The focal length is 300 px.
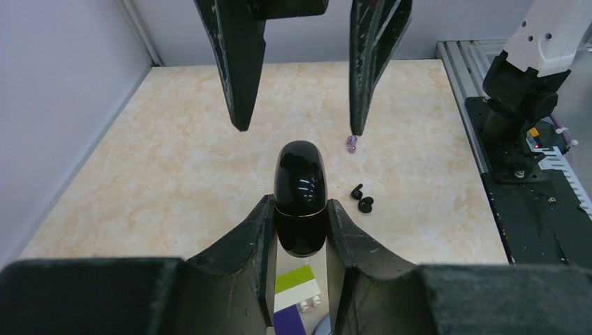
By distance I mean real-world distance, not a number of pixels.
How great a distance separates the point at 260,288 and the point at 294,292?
295mm

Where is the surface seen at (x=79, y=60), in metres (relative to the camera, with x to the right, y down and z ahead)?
(-0.445, -0.216, 0.600)

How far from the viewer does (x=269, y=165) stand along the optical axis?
0.527m

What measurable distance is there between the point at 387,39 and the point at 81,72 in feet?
2.217

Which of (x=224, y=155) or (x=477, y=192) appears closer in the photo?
(x=477, y=192)

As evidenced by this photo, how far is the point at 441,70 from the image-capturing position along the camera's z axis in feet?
2.121

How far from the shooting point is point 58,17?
0.555 metres

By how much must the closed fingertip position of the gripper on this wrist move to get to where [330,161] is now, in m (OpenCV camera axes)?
(0.051, -0.029, 0.368)

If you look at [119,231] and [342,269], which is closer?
[342,269]

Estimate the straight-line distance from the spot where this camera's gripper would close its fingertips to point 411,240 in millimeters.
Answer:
317

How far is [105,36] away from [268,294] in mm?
782

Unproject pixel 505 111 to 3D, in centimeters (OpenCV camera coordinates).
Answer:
(30.1, -8.2, 43.8)

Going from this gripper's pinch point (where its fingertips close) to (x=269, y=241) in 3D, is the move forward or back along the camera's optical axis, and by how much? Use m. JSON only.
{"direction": "back", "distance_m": 0.051}

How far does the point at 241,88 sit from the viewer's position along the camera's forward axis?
0.154 meters

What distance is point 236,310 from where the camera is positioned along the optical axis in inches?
2.24

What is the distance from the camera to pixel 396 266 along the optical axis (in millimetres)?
70

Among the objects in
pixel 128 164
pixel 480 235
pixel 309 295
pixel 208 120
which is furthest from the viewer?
pixel 208 120

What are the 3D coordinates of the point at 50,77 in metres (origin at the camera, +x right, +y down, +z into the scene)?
(-0.453, -0.164, 0.540)

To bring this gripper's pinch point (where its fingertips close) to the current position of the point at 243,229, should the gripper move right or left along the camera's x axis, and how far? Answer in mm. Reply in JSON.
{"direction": "left", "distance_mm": 19}

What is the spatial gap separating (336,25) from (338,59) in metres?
0.087

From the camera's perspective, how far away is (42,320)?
0.030 m

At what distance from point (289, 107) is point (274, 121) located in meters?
0.048

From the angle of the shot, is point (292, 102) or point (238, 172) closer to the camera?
point (238, 172)

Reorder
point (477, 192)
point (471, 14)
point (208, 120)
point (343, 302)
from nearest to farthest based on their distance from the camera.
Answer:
point (343, 302), point (477, 192), point (208, 120), point (471, 14)

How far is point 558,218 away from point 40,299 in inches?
21.12

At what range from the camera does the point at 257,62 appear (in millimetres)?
172

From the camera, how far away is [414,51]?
0.741 meters
